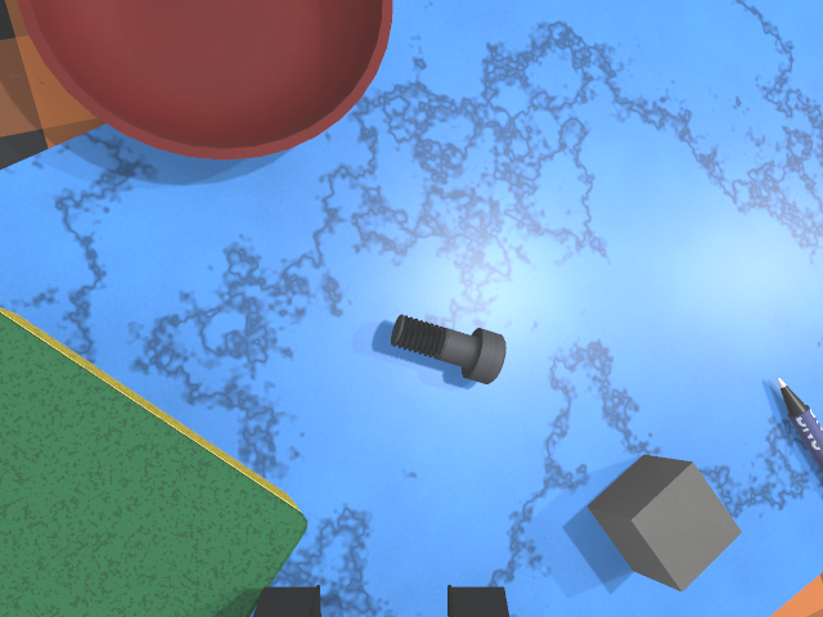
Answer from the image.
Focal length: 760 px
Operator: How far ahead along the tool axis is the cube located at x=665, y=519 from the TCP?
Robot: The gripper's remaining advance to be level with the cube located at x=665, y=519 is 4.9 centimeters.
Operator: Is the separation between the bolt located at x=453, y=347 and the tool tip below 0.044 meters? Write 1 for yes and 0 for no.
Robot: 0
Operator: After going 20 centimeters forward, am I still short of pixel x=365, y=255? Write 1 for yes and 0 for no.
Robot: 0
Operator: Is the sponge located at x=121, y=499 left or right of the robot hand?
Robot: Relative to my fingers, the sponge located at x=121, y=499 is on my left.
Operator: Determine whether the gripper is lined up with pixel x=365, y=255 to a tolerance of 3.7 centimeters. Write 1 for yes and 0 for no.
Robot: 0
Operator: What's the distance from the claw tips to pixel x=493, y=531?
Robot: The separation between the fingertips and pixel x=493, y=531 measures 6.8 centimeters.
